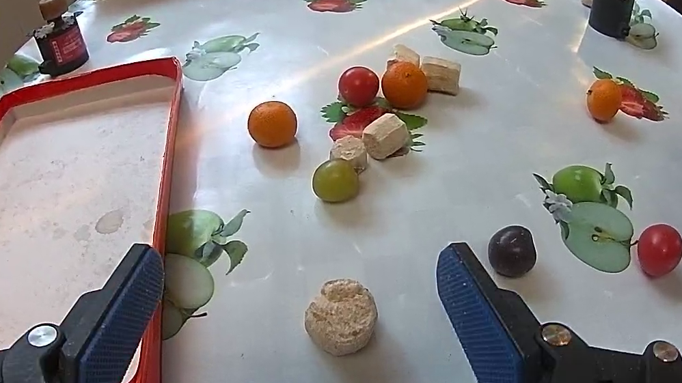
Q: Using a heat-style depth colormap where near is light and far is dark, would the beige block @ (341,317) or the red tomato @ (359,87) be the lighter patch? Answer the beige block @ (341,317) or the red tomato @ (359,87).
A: the beige block
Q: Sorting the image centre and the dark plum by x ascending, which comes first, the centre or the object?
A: the centre
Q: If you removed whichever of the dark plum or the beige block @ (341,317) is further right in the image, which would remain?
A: the beige block
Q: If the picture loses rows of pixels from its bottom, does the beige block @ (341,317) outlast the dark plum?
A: no
